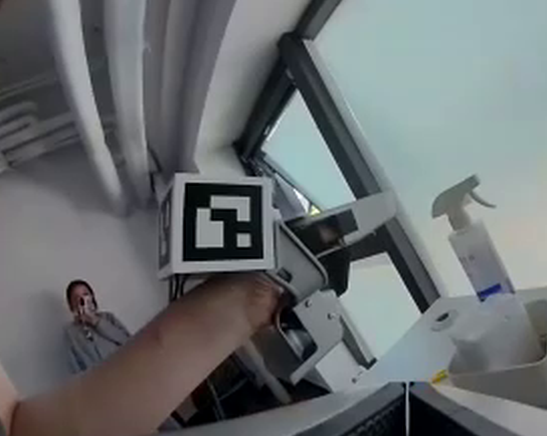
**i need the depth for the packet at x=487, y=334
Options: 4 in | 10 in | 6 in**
10 in

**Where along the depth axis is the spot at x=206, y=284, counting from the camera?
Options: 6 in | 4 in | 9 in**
9 in

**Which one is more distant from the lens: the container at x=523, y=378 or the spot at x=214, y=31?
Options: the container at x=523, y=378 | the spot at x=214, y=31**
the spot at x=214, y=31

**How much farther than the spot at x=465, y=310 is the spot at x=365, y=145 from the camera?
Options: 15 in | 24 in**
24 in

